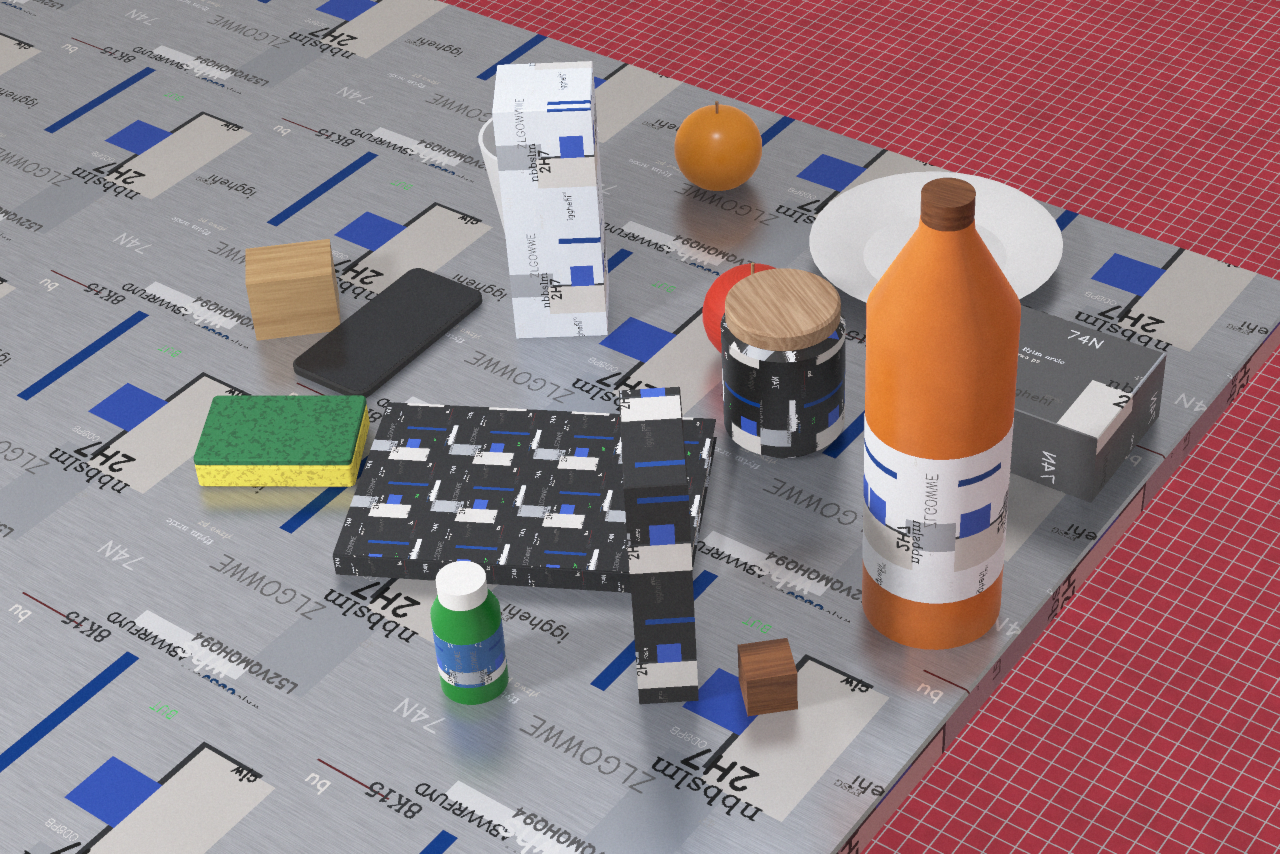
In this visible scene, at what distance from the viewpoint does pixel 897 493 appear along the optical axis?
4.398 feet

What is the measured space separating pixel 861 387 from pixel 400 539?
0.355 metres

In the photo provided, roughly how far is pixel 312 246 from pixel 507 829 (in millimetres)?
557

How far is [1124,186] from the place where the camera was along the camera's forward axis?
3380 mm

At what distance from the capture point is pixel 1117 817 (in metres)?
2.445

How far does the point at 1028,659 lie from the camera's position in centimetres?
263.4

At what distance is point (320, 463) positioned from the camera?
1545 mm

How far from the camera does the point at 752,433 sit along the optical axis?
1.547 metres

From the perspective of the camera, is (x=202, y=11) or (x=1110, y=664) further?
(x=1110, y=664)

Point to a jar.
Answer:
(783,363)

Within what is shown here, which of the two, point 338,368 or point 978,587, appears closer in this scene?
point 978,587

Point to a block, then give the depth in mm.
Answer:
[292,289], 1672 mm

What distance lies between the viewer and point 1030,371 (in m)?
1.530

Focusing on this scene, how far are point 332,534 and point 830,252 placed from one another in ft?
1.489

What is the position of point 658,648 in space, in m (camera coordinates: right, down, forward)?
(0.011, 0.133, 1.356)

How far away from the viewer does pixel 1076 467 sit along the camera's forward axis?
58.94 inches

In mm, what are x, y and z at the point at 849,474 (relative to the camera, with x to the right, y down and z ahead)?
(143, 32, 1543)

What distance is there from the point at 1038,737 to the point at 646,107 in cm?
97.8

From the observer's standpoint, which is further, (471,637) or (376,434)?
(376,434)
